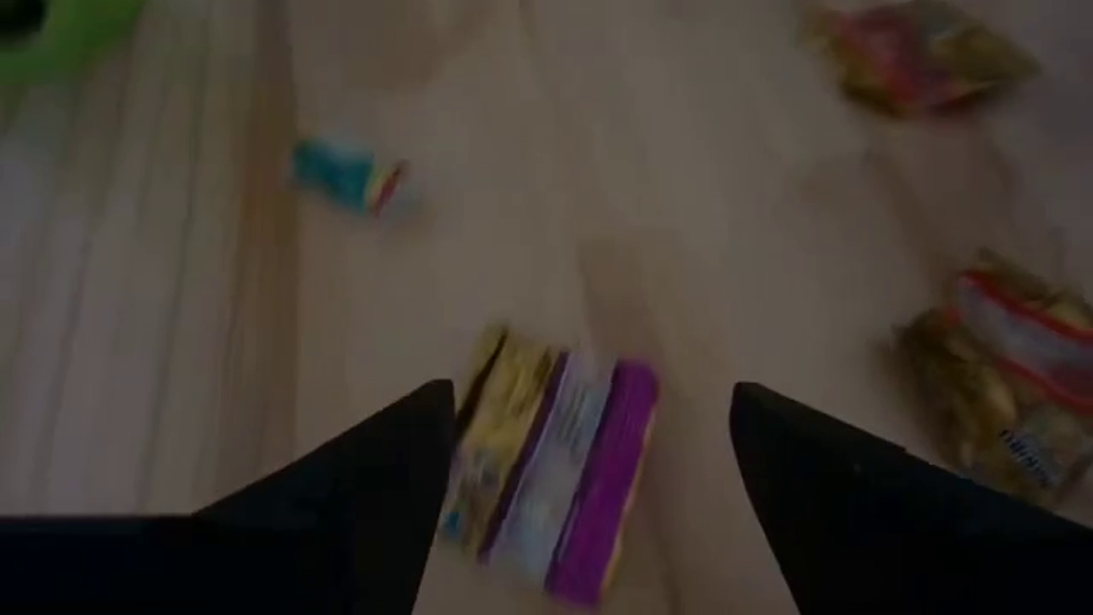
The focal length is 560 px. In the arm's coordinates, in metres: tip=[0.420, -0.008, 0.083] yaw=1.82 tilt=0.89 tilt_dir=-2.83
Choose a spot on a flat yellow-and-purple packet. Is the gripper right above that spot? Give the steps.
Flat yellow-and-purple packet: at (554, 470)
Where the gripper would land: (600, 498)
Error right in the picture ≈ -0.015 m
Error up in the picture ≈ 0.009 m
Picture right, in the arm's axes = (cos(yaw), sin(yaw)) = (cos(1.82), sin(1.82)) = (-0.247, 0.969)
Picture up, in the arm's axes = (-sin(yaw), cos(yaw)) = (-0.969, -0.247)
Move = error right * picture right + error up * picture up = -0.015 * (-0.247, 0.969) + 0.009 * (-0.969, -0.247) = (-0.005, -0.017) m
Goal = tip + move = (0.420, -0.008) + (-0.005, -0.017) = (0.415, -0.025) m
Distance to move = sqrt((-0.005)^2 + (-0.017)^2) = 0.018 m
Lined up (within 0.02 m)? 0.018 < 0.02, so yes
